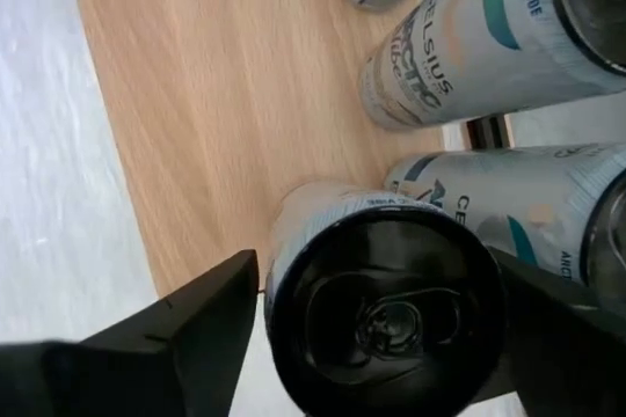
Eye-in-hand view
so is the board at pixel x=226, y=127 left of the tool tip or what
Yes

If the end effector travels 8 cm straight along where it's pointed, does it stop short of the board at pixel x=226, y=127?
Yes

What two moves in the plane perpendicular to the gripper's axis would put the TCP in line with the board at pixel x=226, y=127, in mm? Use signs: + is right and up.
(-72, 22)

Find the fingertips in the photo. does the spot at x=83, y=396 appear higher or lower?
Lower

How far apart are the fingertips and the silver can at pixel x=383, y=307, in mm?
24

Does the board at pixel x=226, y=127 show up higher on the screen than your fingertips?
Yes

